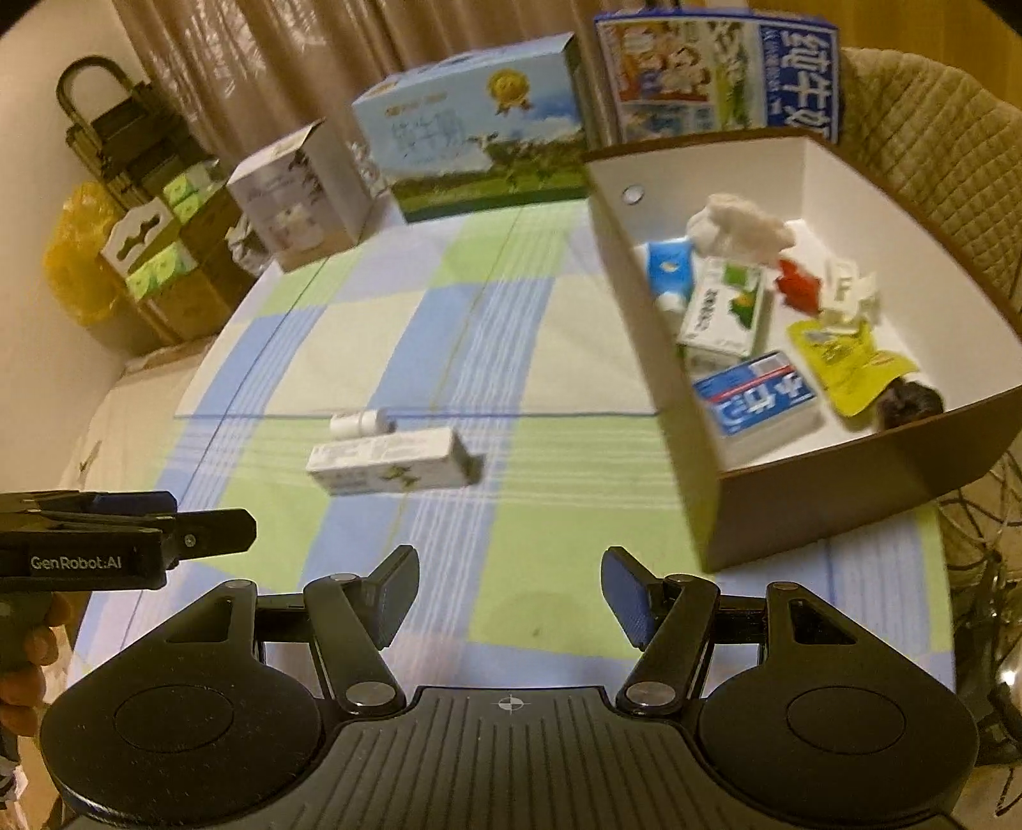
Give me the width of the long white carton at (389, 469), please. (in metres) ~0.046 m
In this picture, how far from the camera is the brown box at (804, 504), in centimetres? ~19.3 cm
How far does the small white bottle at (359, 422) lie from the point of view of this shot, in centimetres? ~38.0 cm
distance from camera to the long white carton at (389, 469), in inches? ~13.2 in
